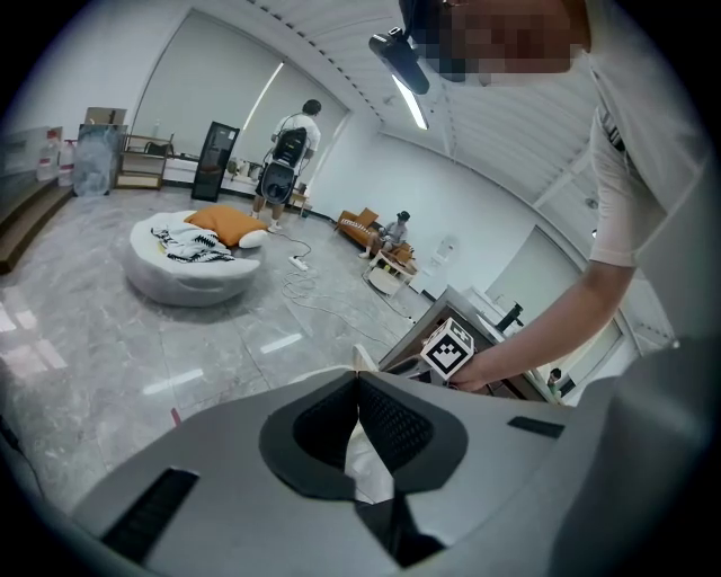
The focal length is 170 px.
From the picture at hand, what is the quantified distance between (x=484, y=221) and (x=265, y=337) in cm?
373.5

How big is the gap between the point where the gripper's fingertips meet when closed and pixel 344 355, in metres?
1.083

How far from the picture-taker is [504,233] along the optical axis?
246.5 centimetres

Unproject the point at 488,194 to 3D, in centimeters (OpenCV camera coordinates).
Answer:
(249.1, -179.8, 247.6)

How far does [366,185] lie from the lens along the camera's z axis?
12.168ft

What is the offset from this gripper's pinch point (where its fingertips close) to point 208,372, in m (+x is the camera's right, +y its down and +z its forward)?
(-0.667, 0.319, 0.465)

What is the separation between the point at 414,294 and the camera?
3.065 m

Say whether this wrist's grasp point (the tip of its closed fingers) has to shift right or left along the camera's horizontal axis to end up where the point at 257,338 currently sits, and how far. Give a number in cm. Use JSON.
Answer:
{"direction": "left", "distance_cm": 56.4}

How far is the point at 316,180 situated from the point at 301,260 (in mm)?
2538

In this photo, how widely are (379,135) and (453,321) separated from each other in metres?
4.903

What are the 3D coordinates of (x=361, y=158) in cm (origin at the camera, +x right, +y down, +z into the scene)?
(12.3, -322.9, 356.3)

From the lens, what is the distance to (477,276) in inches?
112.02

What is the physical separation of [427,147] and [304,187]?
8.957ft

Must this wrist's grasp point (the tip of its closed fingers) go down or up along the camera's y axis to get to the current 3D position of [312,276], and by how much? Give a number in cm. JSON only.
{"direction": "up", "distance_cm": 18.6}

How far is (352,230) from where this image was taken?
11.308 ft

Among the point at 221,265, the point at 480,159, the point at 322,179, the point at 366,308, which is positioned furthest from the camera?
the point at 322,179

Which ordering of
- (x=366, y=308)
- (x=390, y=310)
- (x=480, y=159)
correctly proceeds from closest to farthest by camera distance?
(x=366, y=308)
(x=390, y=310)
(x=480, y=159)

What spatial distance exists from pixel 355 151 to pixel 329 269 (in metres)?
3.300

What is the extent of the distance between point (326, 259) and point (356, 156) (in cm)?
307.7

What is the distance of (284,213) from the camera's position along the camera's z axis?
2.879m

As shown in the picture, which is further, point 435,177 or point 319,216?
point 319,216

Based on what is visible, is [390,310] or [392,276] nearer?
[390,310]

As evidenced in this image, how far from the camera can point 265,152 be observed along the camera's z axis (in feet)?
7.575

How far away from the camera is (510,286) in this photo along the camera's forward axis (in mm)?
2552

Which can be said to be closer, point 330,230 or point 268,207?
point 268,207

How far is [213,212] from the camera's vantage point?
96.4cm

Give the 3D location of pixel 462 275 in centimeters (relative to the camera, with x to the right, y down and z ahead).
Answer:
(207.0, -27.5, 298.8)
